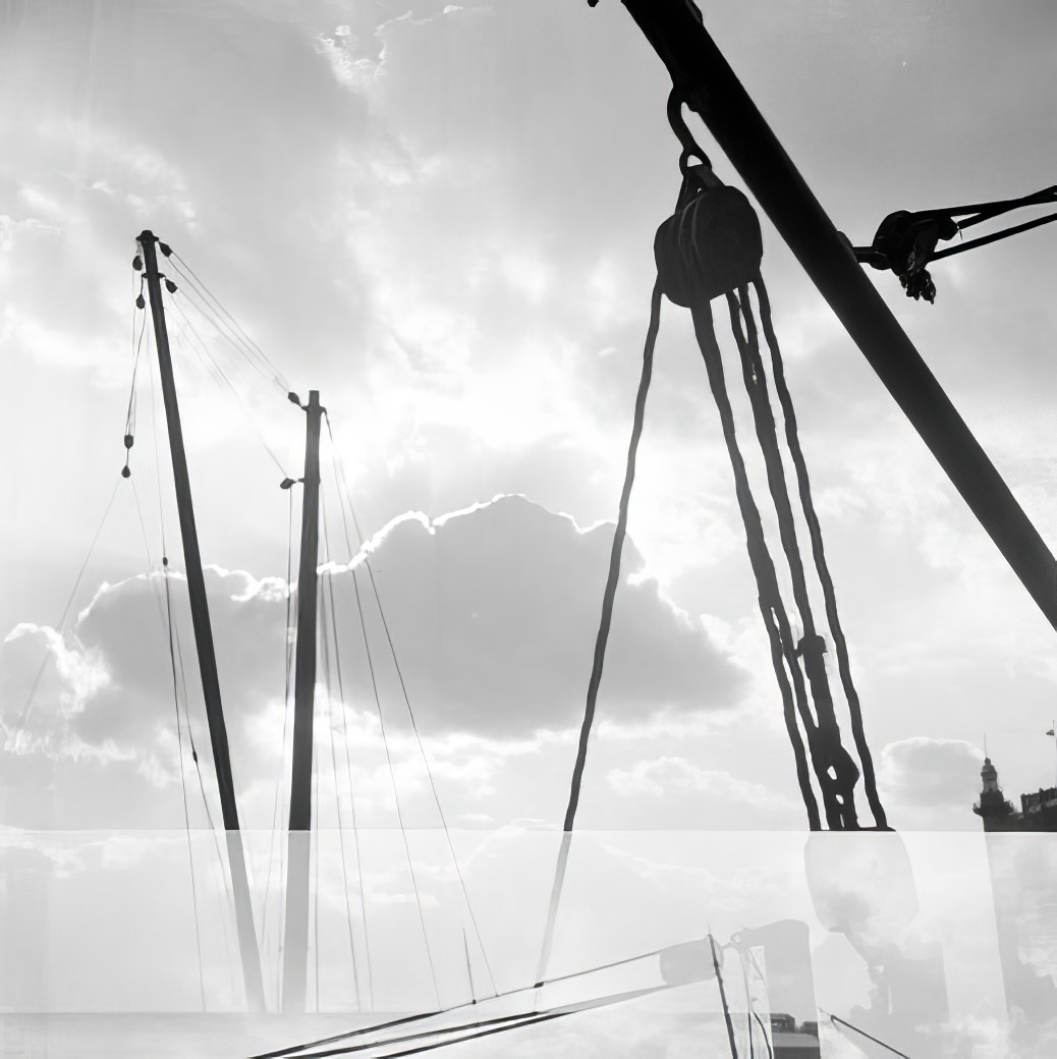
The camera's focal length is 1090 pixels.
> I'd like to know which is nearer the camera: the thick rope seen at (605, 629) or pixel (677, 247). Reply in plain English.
Pixel (677, 247) is nearer.
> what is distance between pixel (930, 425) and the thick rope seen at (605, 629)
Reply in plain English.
About 0.71 metres, straight-line.
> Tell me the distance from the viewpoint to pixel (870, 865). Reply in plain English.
Its depth is about 1.87 metres.
